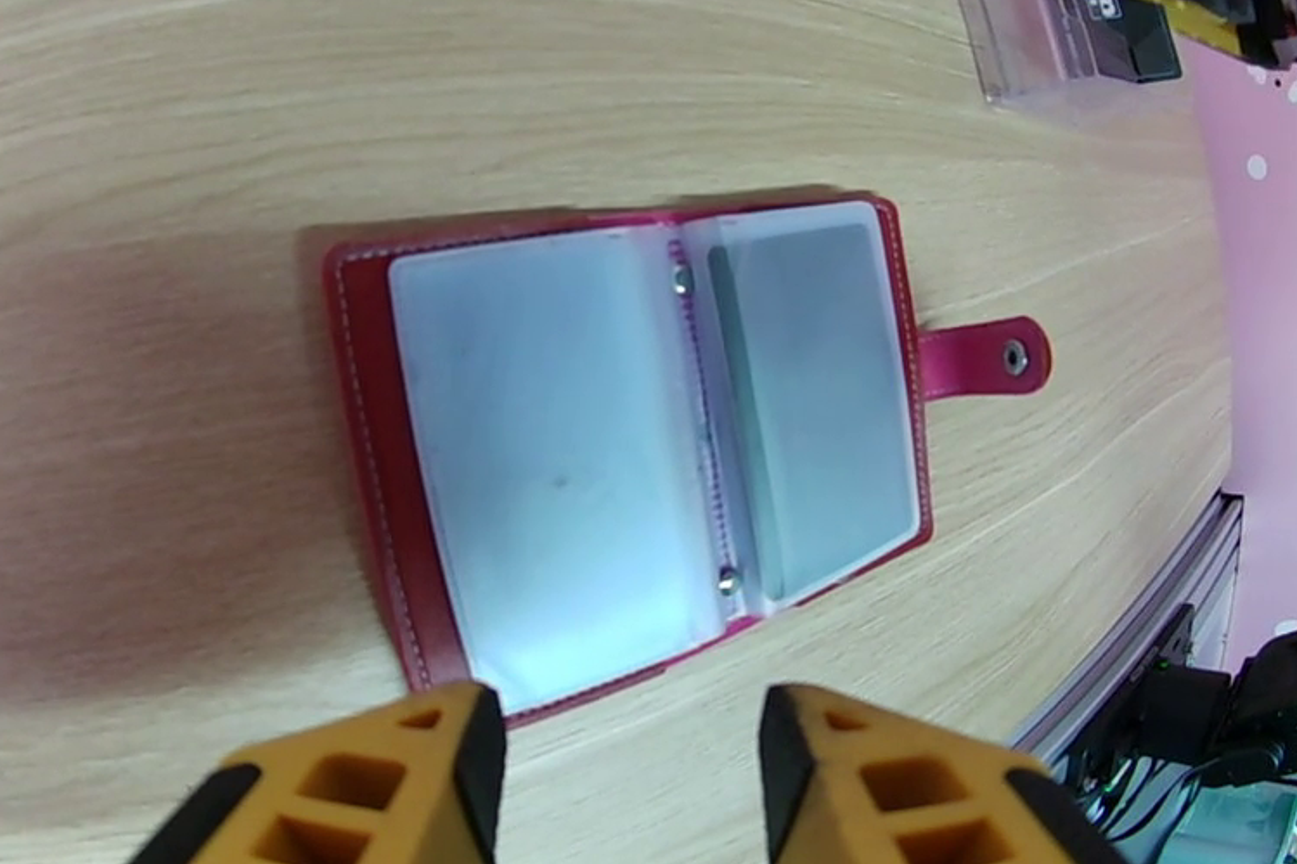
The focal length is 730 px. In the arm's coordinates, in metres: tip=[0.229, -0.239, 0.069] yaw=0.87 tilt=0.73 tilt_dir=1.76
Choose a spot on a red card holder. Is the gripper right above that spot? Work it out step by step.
Red card holder: at (432, 291)
Going straight down, the gripper lands at: (499, 615)
Error right in the picture: about -0.013 m
Error up in the picture: about 0.064 m
Picture right, in the arm's axes = (cos(yaw), sin(yaw)) = (cos(0.87), sin(0.87)) = (0.645, 0.764)
Picture up, in the arm's axes = (-sin(yaw), cos(yaw)) = (-0.764, 0.645)
Move = error right * picture right + error up * picture up = -0.013 * (0.645, 0.764) + 0.064 * (-0.764, 0.645) = (-0.057, 0.031) m
Target = tip + move = (0.229, -0.239) + (-0.057, 0.031) = (0.172, -0.208) m
Length of the move = sqrt((-0.057)^2 + 0.031^2) = 0.065 m
Lined up (within 0.02 m)? 0.065 >= 0.02, so no
